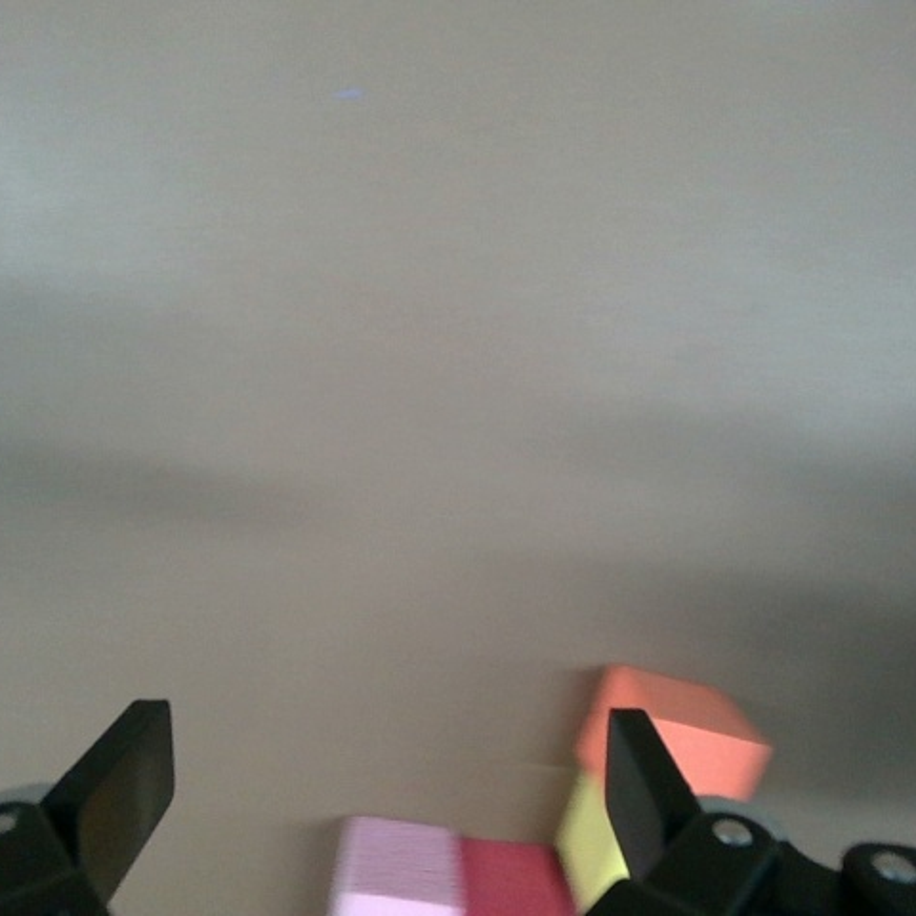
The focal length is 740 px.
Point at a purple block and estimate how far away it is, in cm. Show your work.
Position in the image: (399, 867)
Endpoints: (336, 866), (460, 866)
Apparent span = 460 - 336 = 124 px
Real span ≈ 6.7 cm
Distance = focal length * real span / apparent span = 740 * 6.7 / 124 = 40.0 cm
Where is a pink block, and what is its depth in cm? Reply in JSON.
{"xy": [514, 878], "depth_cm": 40.9}
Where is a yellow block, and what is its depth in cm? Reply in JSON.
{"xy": [586, 840], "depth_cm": 41.0}
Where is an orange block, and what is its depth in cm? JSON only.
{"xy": [722, 754], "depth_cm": 36.0}
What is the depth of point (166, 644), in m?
0.402
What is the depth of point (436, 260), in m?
0.366
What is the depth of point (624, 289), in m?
0.372
